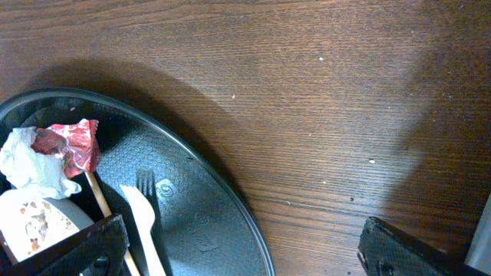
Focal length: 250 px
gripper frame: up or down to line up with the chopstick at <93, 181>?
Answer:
down
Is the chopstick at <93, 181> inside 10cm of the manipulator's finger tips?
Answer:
No.
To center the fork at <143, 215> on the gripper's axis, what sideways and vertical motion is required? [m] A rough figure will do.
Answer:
left 0.10 and down 0.11
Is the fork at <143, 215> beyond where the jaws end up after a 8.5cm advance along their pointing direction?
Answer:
Yes.
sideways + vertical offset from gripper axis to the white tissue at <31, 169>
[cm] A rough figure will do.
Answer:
left 21 and down 6
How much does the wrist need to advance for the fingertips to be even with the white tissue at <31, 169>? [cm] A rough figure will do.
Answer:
13
